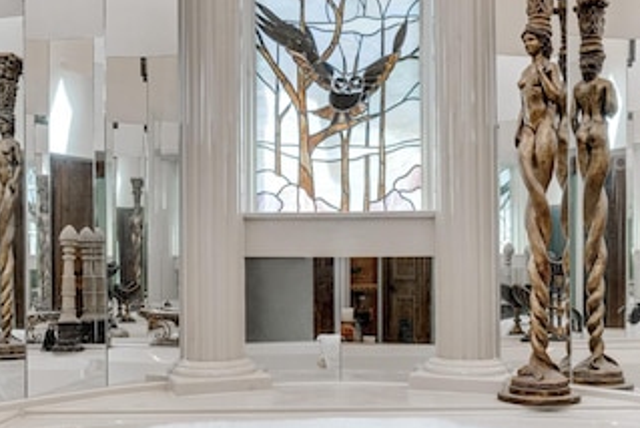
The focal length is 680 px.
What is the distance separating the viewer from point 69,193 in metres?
2.17

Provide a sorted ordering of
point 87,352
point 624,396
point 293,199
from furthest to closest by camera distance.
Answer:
1. point 293,199
2. point 87,352
3. point 624,396

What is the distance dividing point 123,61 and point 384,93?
3.09 feet

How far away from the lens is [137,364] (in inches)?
90.5

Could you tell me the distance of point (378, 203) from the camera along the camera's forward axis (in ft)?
8.42

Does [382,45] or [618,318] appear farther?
[382,45]

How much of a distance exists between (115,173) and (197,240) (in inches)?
14.1

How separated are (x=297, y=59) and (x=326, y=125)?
273mm

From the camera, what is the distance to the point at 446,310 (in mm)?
2178

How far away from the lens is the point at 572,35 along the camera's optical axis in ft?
7.32

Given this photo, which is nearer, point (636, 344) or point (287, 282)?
point (636, 344)

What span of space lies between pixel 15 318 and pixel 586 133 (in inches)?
71.4

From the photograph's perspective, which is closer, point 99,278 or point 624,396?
point 624,396

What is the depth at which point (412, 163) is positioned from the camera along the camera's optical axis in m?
2.59

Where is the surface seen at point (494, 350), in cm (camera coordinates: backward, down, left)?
(-216, 45, -57)

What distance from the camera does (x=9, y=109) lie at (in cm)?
201

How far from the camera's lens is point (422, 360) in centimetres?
247

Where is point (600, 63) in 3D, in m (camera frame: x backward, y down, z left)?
(-2.13, -0.46, -0.88)

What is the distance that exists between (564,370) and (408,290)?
632 millimetres

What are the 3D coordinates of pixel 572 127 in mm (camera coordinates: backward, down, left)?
(-2181, -273, -814)

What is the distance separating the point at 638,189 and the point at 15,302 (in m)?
1.86

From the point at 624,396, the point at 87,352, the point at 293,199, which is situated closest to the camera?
the point at 624,396

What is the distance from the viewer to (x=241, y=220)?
2.34 meters
